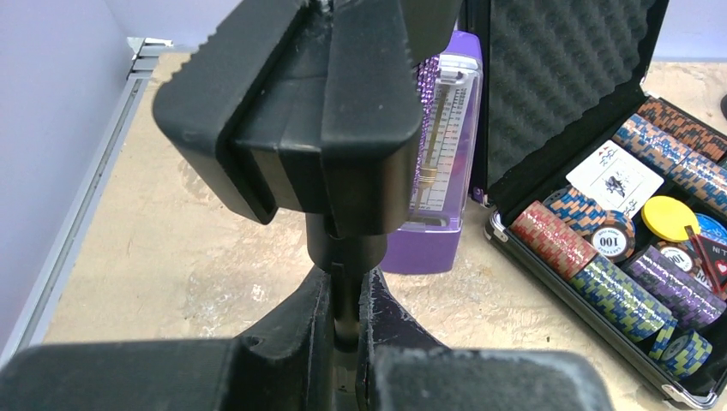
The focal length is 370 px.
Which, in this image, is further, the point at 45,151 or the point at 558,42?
the point at 45,151

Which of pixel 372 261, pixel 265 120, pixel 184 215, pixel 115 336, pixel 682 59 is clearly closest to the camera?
pixel 265 120

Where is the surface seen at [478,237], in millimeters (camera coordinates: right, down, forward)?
(109, 29, 367)

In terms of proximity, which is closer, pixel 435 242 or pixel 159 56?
pixel 435 242

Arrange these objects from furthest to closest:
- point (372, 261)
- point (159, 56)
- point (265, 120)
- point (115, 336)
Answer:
point (159, 56)
point (115, 336)
point (372, 261)
point (265, 120)

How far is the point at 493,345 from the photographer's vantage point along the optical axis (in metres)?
0.312

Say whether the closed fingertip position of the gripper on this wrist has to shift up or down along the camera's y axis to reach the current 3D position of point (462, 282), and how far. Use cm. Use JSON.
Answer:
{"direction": "down", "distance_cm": 4.4}

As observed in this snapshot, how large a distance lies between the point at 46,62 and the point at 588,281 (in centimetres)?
56.1

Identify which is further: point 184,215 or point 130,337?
point 184,215

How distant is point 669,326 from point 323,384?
322 millimetres

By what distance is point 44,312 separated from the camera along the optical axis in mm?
320

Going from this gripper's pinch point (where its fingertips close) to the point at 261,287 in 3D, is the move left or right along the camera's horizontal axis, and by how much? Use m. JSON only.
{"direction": "left", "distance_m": 0.088}

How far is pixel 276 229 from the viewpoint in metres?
0.362

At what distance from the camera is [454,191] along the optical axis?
0.918 feet

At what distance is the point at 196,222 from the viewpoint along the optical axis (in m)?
0.361

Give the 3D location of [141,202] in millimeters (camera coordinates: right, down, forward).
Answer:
(-231, -6, 370)

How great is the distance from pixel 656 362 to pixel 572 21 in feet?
0.949

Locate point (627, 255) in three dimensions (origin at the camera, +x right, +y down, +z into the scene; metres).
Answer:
(0.231, 0.042, 0.326)

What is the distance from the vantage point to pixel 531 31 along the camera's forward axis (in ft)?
0.938

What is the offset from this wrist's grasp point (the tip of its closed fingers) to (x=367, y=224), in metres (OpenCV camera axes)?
(0.008, -0.022, -0.086)

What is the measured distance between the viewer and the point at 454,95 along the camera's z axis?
211 mm

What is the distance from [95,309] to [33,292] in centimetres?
7.7

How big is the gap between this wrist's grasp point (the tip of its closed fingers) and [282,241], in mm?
220

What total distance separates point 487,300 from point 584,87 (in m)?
0.246

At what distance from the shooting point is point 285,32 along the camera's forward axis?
66 mm

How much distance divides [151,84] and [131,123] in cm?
6.4

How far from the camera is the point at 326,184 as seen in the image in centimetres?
5.5
